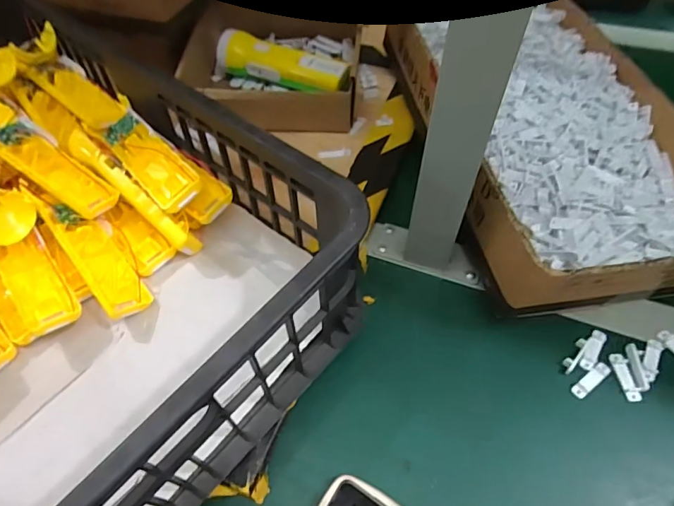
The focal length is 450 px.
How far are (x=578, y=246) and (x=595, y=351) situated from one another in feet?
0.285

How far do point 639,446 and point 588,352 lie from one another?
0.071 m

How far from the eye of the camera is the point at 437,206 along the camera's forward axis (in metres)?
0.362

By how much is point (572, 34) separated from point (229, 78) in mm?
419

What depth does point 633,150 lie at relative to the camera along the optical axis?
465mm

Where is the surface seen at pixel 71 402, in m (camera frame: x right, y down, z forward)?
(-0.215, 0.121, 0.342)

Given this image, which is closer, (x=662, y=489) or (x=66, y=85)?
(x=662, y=489)

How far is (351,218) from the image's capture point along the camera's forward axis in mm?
276

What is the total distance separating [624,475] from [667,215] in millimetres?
222

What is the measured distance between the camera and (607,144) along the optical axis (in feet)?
1.520

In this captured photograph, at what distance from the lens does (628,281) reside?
0.348 meters

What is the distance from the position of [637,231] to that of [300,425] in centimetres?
31.5

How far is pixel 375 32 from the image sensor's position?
614 mm

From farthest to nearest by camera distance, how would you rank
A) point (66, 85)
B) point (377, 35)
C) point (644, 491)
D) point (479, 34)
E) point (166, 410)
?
point (377, 35)
point (66, 85)
point (644, 491)
point (479, 34)
point (166, 410)

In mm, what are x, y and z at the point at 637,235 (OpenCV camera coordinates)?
(242, -14, 387)

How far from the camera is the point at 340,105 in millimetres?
517

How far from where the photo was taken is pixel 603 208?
410 millimetres

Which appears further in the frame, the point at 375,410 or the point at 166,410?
the point at 375,410

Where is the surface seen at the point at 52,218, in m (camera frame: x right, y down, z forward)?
(-0.257, -0.032, 0.381)

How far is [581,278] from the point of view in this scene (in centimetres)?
33.5

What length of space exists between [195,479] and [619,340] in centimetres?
35.2

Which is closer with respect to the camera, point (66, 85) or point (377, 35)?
point (66, 85)

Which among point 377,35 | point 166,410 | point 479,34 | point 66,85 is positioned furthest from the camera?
point 377,35
